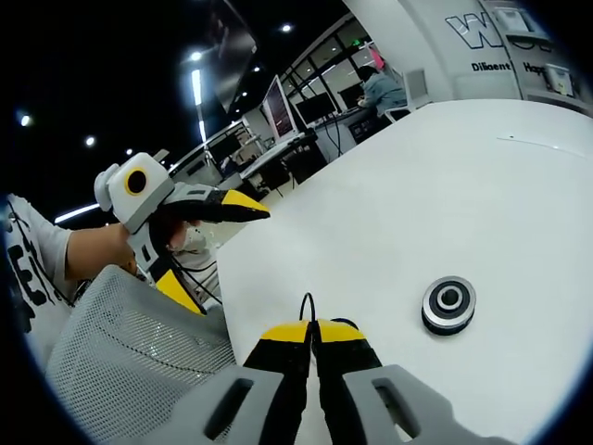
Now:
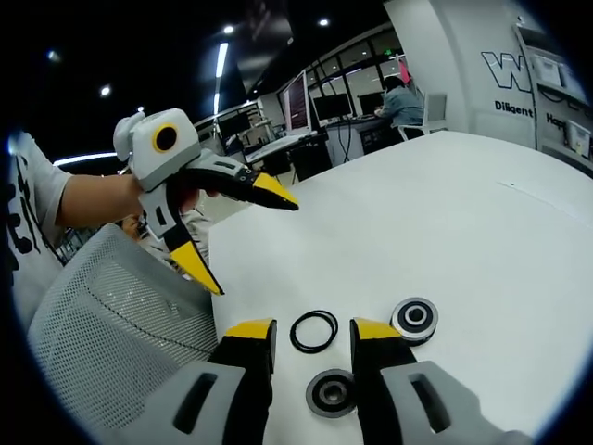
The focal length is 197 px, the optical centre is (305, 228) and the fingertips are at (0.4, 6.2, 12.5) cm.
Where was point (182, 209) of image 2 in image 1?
[171, 242]
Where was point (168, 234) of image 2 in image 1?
[153, 267]
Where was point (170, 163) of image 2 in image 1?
[148, 203]
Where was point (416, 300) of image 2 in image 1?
[447, 280]
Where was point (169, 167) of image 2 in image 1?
[147, 207]
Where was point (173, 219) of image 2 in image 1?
[156, 253]
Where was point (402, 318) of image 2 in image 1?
[435, 304]
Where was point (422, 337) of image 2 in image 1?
[461, 322]
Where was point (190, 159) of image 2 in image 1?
[165, 195]
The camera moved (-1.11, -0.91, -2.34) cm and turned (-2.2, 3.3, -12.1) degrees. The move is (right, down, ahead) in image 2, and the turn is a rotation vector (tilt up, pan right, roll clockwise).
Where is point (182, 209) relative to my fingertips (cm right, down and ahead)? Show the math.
Match in image 1: (171, 242)
Lens distortion: too large to triangulate
Depth by eye ≈ 20.3 cm
Right of the camera ≈ -14.8 cm
Down from the camera ≈ -2.3 cm
Offset = (right, down, depth) - fingertips = (-14.8, -2.3, 20.3) - (0.4, 6.2, 12.5) = (-15.2, -8.5, 7.8) cm
Between the fingers? no
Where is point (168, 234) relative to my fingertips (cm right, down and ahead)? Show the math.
Match in image 1: (153, 267)
Lens distortion: too large to triangulate
Depth by eye ≈ 13.5 cm
Right of the camera ≈ -11.5 cm
Down from the camera ≈ 0.5 cm
Offset = (right, down, depth) - fingertips = (-11.5, 0.5, 13.5) - (0.4, 6.2, 12.5) = (-11.9, -5.7, 1.0) cm
Between the fingers? no
